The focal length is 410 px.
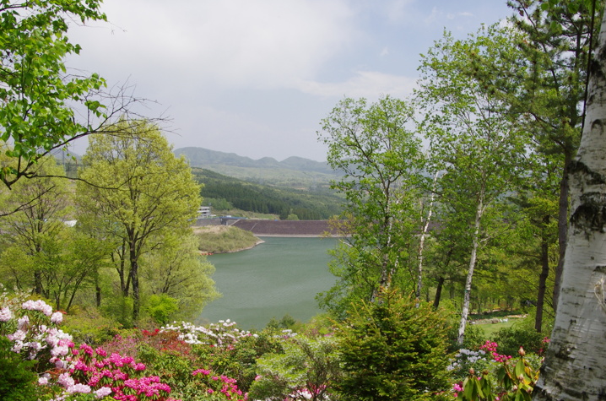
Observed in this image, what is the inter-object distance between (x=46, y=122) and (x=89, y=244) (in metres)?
13.9

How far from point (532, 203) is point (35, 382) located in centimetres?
1415

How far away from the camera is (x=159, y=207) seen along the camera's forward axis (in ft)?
55.5

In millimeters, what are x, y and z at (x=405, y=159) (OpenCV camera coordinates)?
(3310, -1267, 13041)

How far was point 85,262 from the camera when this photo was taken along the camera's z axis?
54.1 ft

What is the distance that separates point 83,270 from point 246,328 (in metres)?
8.95

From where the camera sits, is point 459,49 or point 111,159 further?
point 111,159

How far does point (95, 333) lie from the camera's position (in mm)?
8983

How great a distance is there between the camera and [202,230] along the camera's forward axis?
209 feet

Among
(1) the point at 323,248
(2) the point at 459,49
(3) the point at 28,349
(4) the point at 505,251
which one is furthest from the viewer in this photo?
(1) the point at 323,248

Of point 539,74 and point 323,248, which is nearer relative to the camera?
point 539,74

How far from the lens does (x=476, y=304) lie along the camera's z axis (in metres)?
33.8

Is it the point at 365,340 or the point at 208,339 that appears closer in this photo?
the point at 365,340

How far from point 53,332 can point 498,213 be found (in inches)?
494

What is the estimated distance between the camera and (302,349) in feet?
16.7

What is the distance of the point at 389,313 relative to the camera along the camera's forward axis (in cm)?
400

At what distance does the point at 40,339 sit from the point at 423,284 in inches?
687

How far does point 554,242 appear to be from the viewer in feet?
42.9

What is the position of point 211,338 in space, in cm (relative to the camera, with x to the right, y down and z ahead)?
(-232, 357, 1061)

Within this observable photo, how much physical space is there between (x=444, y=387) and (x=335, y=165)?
10126mm

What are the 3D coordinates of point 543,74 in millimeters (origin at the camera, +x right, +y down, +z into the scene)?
(5659, -2928, 9430)

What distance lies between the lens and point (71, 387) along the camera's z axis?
4208 mm

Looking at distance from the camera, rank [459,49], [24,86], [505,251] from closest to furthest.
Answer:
[24,86]
[459,49]
[505,251]
